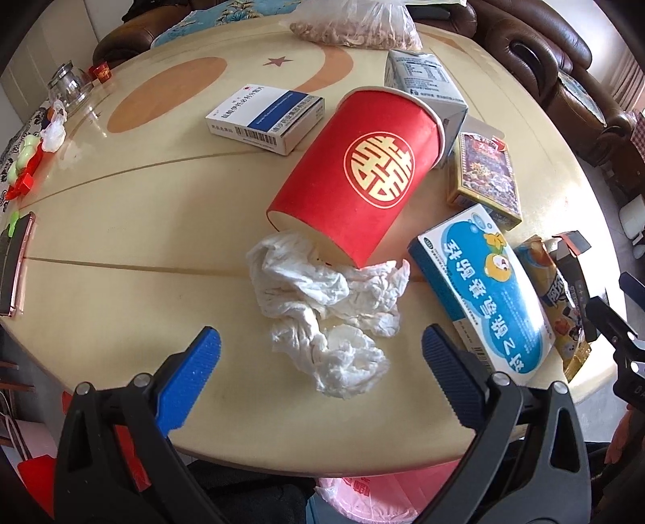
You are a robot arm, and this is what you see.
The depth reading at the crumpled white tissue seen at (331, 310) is 11.6 centimetres.
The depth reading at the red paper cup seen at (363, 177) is 9.5 centimetres.
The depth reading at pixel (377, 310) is 11.3 centimetres.
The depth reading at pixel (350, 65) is 23.6 centimetres.
